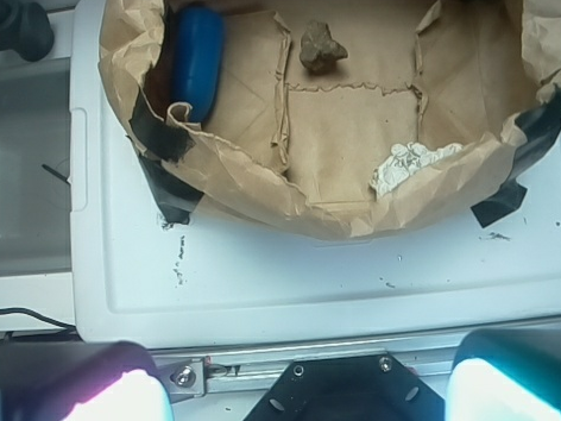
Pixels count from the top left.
What is the depth value of the rock at (x=321, y=46)?

About 295 mm

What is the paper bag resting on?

It is resting on a white plastic surface that looks like the lid of a storage bin.

The surface at (x=182, y=227) — depth?

About 308 mm

What distance separates the white lid at (x=336, y=282) from the camera?

About 294 mm

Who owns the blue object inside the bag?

Can't tell from the photo.

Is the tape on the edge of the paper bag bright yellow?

No, the tape on the bag's edge is black.

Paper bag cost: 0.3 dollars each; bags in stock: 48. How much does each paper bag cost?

Each paper bag costs 0.3 dollars.

